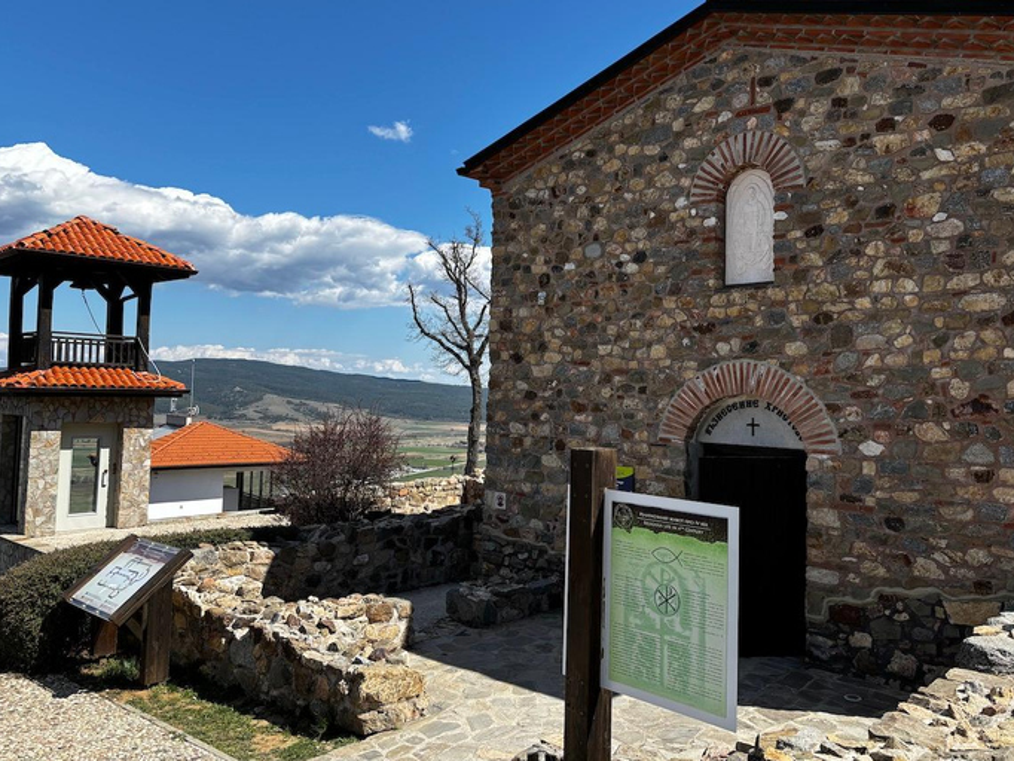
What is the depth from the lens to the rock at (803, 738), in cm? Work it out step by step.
Opposite edges: (778, 738), (820, 746)
Real span across the view ≈ 25.3 cm
Apparent span = √((820 − 778)² + (746 − 738)²) = 43 px
Focal length ≈ 730 px
Distance from the camera = focal length × real span ÷ apparent span = 730 × 25.3 ÷ 43 = 429.5 cm
